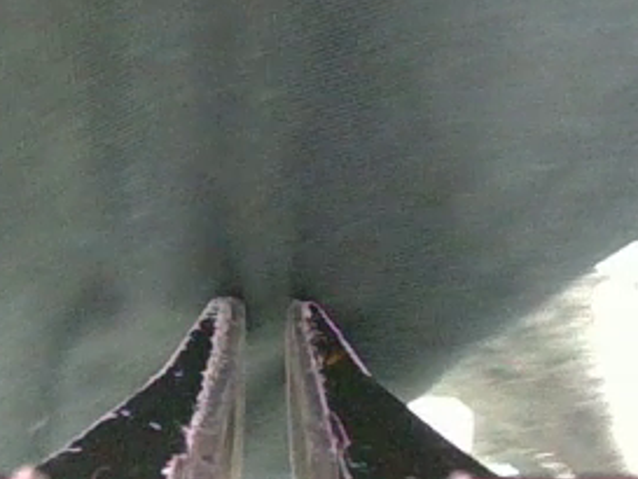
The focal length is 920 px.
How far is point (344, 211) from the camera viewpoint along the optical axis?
0.478 feet

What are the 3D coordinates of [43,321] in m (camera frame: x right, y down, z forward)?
(-0.048, 0.014, 0.158)

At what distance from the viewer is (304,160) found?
5.63 inches

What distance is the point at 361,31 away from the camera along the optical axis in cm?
13.6

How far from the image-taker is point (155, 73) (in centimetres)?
13.8

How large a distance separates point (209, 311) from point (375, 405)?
0.155 feet

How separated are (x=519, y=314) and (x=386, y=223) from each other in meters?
0.030

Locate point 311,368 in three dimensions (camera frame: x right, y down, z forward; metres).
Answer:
(-0.001, 0.016, 0.115)

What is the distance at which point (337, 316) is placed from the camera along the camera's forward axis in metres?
0.153

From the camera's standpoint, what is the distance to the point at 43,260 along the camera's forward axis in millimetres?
153

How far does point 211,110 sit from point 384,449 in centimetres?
7.0

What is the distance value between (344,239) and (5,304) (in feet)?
0.197

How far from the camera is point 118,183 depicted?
14.7cm

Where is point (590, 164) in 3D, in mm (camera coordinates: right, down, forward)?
(41, -12, 142)

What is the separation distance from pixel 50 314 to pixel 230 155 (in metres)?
0.044

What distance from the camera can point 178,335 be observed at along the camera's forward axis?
15.7 centimetres

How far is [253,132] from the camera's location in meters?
0.142

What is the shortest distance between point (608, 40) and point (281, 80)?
49 millimetres
